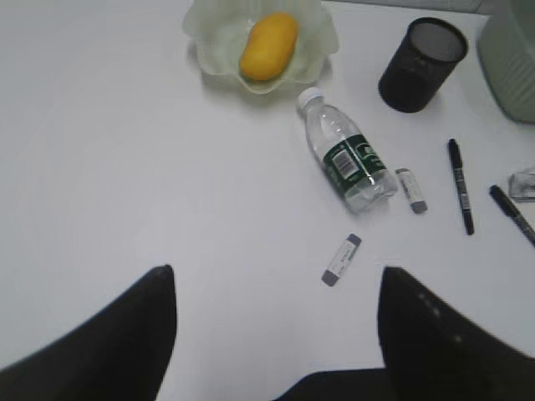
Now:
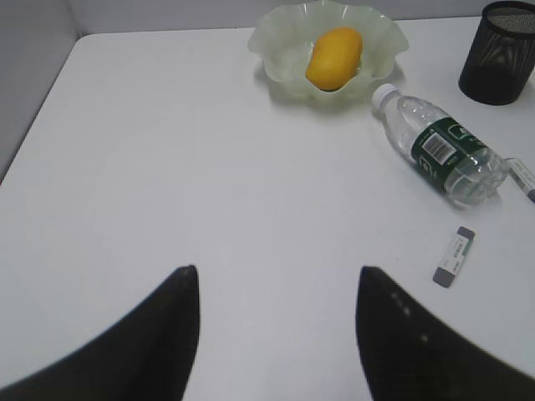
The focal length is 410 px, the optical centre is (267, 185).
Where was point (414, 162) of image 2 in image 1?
[325, 167]
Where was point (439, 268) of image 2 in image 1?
[327, 271]
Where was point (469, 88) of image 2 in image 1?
[386, 94]
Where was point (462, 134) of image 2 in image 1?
[366, 153]
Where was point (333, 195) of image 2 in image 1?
[251, 195]
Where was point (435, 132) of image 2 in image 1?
[344, 148]
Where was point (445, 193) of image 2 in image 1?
[345, 200]
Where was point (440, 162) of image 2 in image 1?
[344, 177]
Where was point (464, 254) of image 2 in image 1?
[349, 259]
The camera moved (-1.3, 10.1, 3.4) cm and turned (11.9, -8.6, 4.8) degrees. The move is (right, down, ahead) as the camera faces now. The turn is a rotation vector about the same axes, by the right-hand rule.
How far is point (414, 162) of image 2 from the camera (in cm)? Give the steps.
Same point in image 1: (325, 167)
Lens distortion: small
Corrected for the turn = (325, 167) rotated by (-11.9, 8.6, -4.8) degrees = (393, 246)
Parallax in y = 246 - 162 = 84 px
Pixels from centre = 246 - 185 = 61 px
Depth = (focal length * move down - pixels from centre * move ahead) / parallax = (410 * 10.1 - 61 * 3.4) / 84 = (4141 - 207.4) / 84 = 3933.6 / 84 = 46.8 cm
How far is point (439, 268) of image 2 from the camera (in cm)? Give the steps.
Same point in image 1: (327, 271)
Lens distortion: small
Corrected for the turn = (327, 271) rotated by (-11.9, 8.6, -4.8) degrees = (410, 362)
Parallax in y = 362 - 268 = 94 px
Pixels from centre = 362 - 185 = 177 px
Depth = (focal length * move down - pixels from centre * move ahead) / parallax = (410 * 10.1 - 177 * 3.4) / 94 = (4141 - 601.8) / 94 = 3539.2 / 94 = 37.7 cm
